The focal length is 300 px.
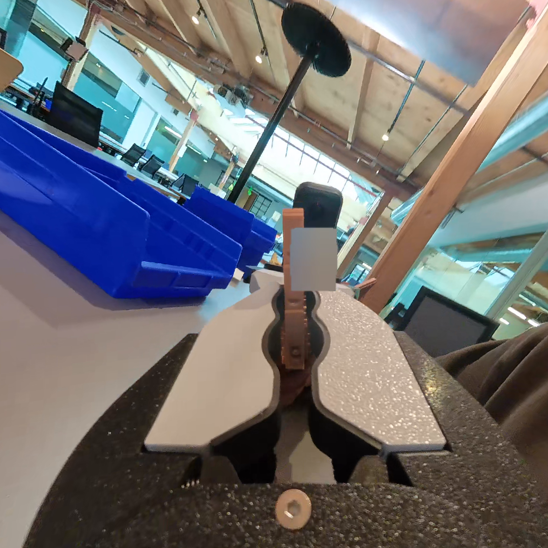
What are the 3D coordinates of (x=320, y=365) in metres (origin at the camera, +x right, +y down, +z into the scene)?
(0.013, 0.026, 0.080)

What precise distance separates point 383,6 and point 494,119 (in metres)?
1.016

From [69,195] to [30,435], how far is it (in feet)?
0.907

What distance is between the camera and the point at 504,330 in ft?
13.677

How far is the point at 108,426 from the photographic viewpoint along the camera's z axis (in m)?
0.067

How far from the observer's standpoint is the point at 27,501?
0.127m

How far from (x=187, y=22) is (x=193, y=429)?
277.10 inches

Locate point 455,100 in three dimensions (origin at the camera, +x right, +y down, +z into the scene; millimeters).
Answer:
(2045, -1899, 3431)

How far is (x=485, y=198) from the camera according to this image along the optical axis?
448.7cm

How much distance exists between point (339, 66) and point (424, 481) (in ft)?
6.556

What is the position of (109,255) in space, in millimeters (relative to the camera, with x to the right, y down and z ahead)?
(-172, -15, 337)

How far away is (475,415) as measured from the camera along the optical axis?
0.063 meters

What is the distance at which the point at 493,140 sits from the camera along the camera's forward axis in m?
1.690

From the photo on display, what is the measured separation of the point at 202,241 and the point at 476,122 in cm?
189.0

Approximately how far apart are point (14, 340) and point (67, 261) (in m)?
0.173

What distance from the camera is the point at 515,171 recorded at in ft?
12.609

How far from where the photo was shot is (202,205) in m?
1.144

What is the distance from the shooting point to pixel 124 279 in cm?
33.0
